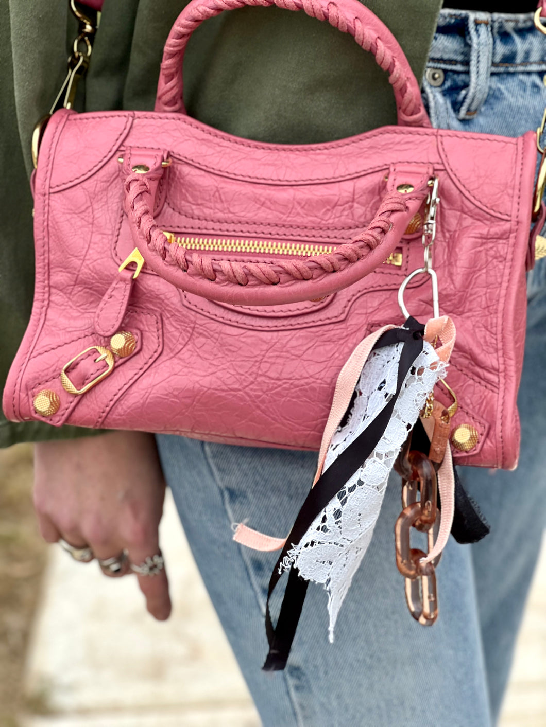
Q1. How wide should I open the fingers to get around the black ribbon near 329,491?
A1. 0.4 inches

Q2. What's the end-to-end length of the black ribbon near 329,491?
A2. 6.9 inches

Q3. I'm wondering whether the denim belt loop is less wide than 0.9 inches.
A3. Yes

